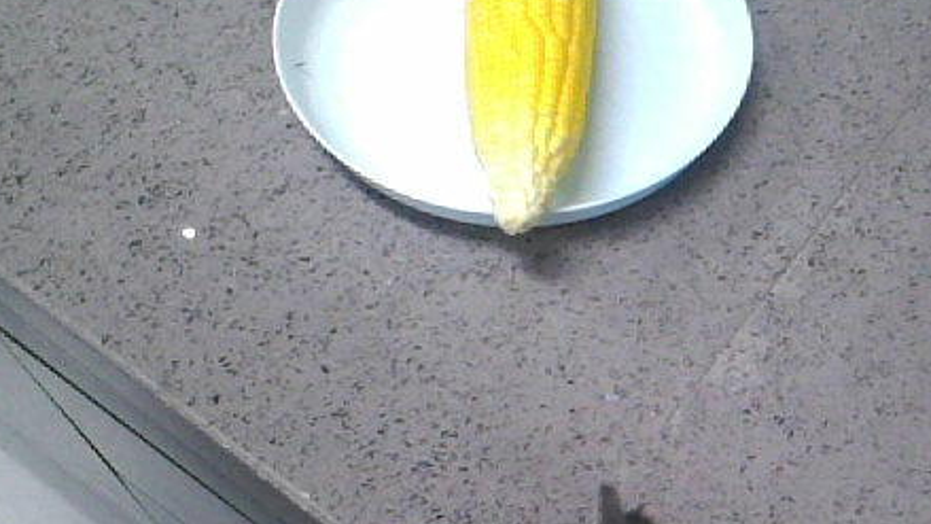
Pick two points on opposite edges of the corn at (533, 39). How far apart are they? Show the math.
Actual span ~ 4.4 cm
Edge pixels: (467, 39), (592, 39)
Apparent span = 592 - 467 = 125 px
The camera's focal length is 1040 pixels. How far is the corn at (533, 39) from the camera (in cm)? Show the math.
Distance = focal length * actual span / apparent span = 1040 * 4.4 / 125 = 36.6 cm
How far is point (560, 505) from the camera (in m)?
0.32
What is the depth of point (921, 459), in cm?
34.0
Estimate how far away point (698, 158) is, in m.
0.40
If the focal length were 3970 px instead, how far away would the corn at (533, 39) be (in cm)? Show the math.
Distance = focal length * actual span / apparent span = 3970 * 4.4 / 125 = 139.7 cm
